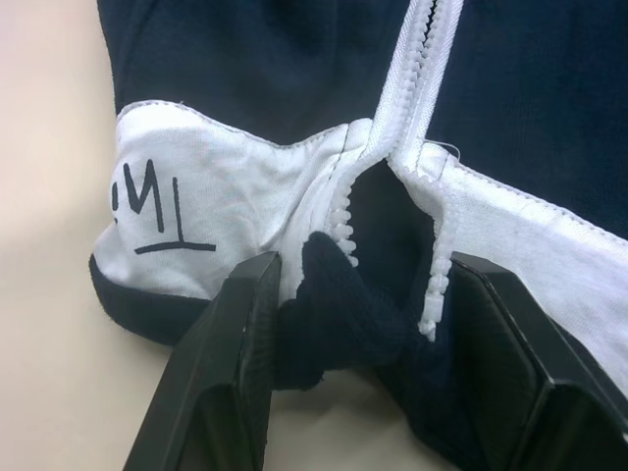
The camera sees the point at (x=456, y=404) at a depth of 8 centimetres.
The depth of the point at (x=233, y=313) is 7 centimetres.
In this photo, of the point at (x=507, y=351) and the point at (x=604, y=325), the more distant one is the point at (x=604, y=325).
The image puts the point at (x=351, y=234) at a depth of 9 centimetres.
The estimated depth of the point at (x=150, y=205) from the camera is 9 centimetres.
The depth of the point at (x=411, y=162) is 10 centimetres.
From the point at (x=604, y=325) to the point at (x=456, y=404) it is 4 centimetres.
